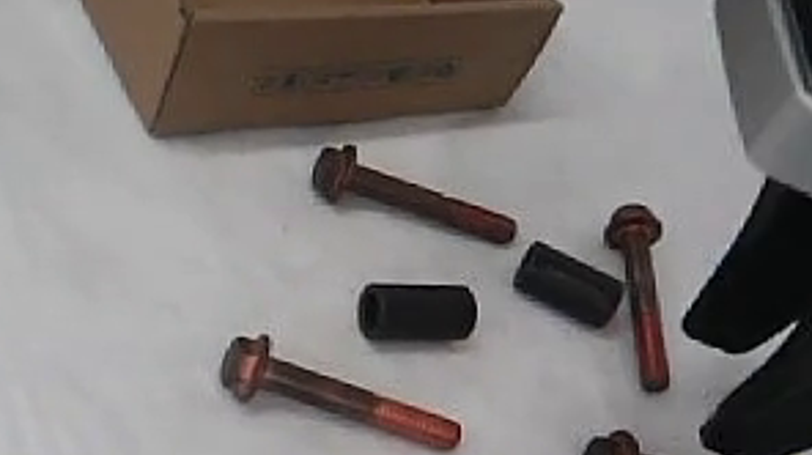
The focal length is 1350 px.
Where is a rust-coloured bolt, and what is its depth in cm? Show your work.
Location: (251, 368)
Opposite edges: (222, 360), (430, 411)
Span in the image = √((430 − 222)² + (411 − 360)²) = 214 px
True span ≈ 6.3 cm
Distance = focal length × true span ÷ span in the image = 1350 × 6.3 ÷ 214 = 39.7 cm
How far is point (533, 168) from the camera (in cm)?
49.7
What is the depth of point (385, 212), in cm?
45.4
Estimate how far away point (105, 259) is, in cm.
39.9
